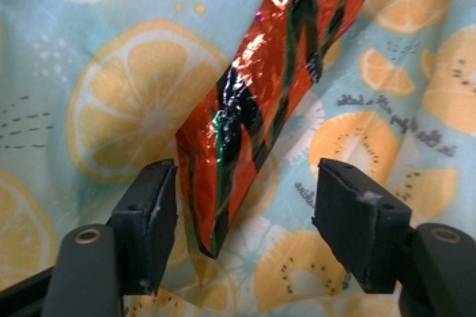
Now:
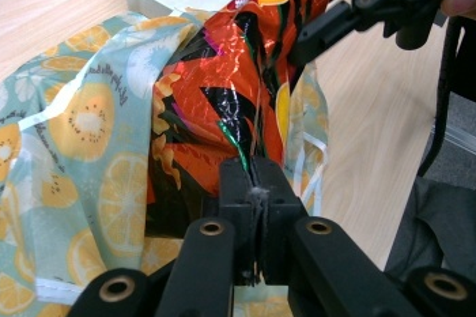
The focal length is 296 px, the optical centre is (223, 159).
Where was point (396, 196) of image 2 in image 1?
out of view
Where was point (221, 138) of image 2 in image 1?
moved
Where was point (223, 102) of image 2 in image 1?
moved
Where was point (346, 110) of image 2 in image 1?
out of view
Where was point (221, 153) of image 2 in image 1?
moved
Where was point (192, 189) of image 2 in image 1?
moved
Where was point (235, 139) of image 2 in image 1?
moved
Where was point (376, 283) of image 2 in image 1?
on the gripper
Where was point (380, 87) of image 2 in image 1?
out of view
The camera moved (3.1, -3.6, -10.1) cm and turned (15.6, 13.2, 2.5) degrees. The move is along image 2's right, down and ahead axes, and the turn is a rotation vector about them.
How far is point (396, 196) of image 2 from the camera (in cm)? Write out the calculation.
In image 1: out of view, so can't triangulate
Depth ≈ 30.2 cm
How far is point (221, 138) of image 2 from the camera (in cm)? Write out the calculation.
In image 1: it moved, so can't triangulate
Depth ≈ 12.3 cm
